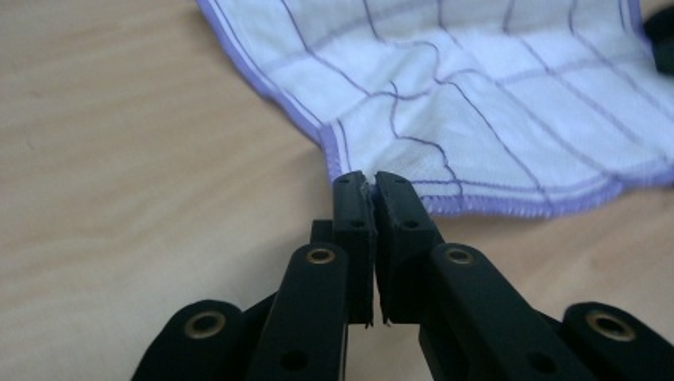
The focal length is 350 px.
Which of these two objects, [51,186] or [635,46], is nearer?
[51,186]

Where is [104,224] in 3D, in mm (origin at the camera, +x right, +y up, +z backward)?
(-101, -15, -149)

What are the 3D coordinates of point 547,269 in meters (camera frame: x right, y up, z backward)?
(0.090, -0.034, -0.147)

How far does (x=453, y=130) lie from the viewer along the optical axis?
178 millimetres

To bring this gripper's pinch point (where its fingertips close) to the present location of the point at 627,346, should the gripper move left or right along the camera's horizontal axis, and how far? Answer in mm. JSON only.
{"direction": "right", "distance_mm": 34}

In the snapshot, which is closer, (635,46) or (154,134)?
(154,134)

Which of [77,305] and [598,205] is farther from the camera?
[598,205]

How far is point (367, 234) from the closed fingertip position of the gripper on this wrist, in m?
0.034

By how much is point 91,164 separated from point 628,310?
0.247 meters

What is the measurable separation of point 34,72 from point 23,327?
6.16 inches

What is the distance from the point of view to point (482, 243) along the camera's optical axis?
15.2 centimetres

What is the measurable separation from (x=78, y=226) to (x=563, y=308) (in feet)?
0.674

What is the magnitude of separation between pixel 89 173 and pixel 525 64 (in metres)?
0.258

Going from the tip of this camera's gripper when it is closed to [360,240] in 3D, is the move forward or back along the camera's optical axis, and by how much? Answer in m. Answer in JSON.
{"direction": "back", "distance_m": 0.033}

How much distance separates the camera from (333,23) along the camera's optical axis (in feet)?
0.697

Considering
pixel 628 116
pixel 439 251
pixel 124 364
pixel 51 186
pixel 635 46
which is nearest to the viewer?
pixel 439 251

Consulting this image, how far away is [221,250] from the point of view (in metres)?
0.145

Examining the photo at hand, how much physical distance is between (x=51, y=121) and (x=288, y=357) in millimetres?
204

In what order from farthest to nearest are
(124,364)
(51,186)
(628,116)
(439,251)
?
1. (628,116)
2. (51,186)
3. (124,364)
4. (439,251)

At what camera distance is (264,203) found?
0.521 feet

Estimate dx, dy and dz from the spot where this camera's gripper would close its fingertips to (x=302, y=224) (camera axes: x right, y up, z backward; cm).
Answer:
(-2.5, -0.8, -4.0)

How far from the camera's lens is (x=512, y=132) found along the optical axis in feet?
0.612

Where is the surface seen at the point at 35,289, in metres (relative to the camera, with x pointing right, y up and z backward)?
(-0.116, -0.038, -0.132)

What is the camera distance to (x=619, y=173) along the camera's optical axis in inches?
6.90

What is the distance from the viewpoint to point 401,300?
0.264 feet

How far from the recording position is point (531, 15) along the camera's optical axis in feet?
0.770

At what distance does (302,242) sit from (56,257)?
100 mm
